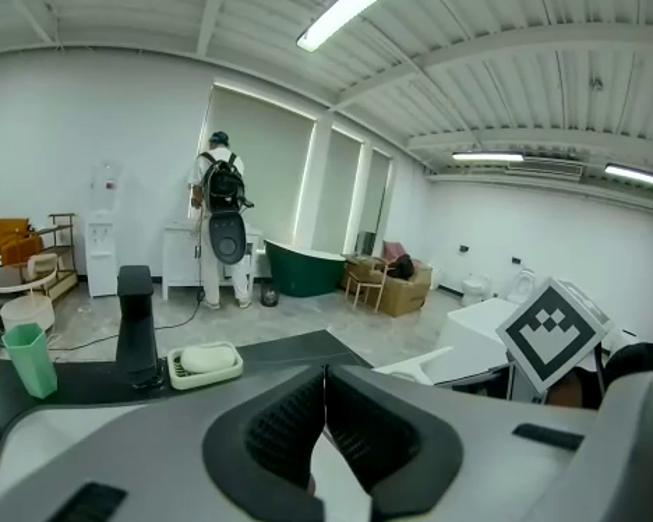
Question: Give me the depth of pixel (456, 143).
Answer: About 3.176 m

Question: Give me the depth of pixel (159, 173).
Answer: About 2.160 m

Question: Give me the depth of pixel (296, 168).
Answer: About 3.333 m

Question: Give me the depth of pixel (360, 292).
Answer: About 3.391 m

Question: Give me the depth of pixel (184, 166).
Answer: About 2.321 m

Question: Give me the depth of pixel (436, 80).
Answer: About 2.052 m

